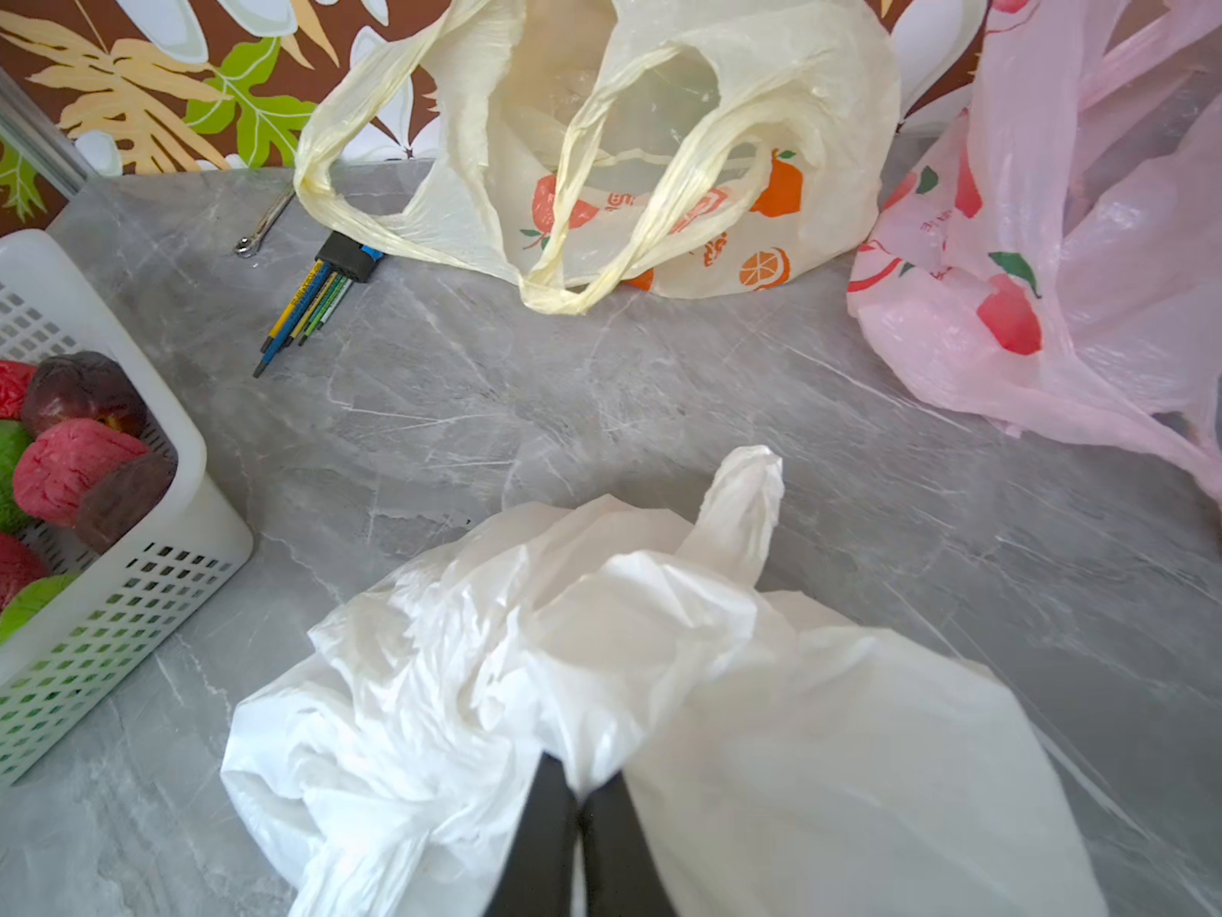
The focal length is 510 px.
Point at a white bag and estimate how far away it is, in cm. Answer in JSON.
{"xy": [695, 154], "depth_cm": 19.9}
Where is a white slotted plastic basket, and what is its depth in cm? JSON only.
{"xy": [13, 303], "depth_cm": 41.4}
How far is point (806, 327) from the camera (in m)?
0.38
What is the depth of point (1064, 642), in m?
0.26
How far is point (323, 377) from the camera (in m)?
0.43
